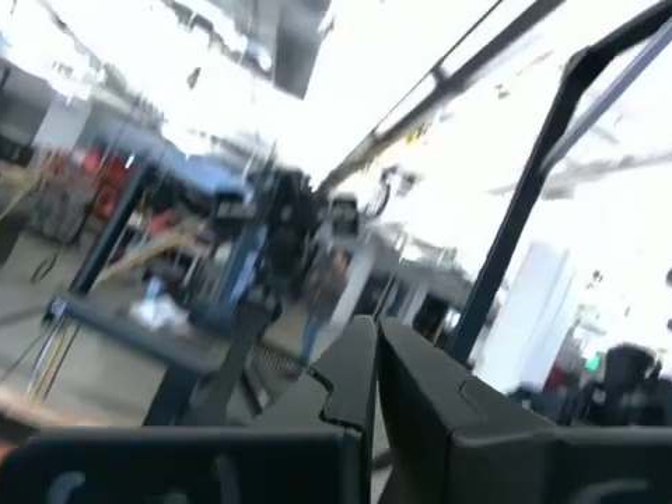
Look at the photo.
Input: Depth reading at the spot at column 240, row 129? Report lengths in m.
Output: Approx. 4.46 metres
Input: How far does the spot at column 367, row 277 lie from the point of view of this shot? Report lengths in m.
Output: Approx. 4.65 metres
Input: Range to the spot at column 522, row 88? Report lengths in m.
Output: Approx. 3.25 metres
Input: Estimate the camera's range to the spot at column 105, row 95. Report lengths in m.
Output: Approx. 4.33 metres
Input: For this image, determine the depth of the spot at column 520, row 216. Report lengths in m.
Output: Approx. 0.86 metres
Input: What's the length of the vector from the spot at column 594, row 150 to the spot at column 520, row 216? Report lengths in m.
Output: Approx. 3.26 metres
